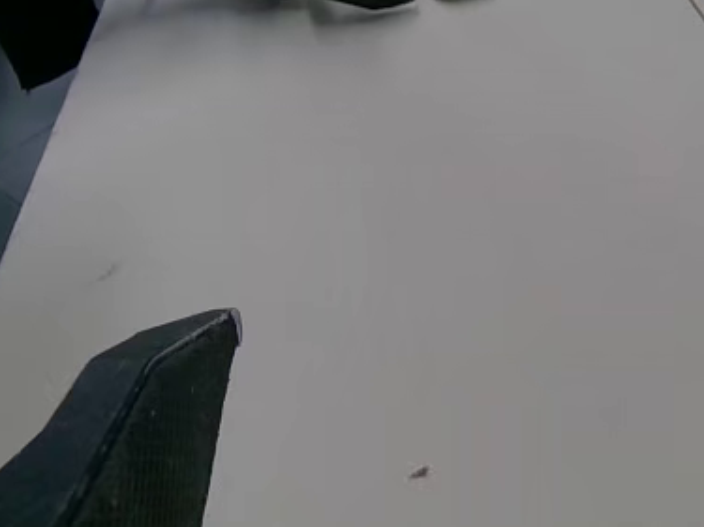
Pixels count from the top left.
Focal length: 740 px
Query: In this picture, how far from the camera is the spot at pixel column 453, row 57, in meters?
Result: Looks like 0.433 m.
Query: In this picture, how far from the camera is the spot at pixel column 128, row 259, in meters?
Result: Looks like 0.333 m.
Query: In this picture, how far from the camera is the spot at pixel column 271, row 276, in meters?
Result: Looks like 0.323 m.
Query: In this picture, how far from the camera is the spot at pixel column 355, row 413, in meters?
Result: Looks like 0.276 m.
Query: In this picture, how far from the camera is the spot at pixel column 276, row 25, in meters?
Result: Looks like 0.450 m.
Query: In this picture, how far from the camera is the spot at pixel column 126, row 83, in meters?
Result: Looks like 0.412 m.
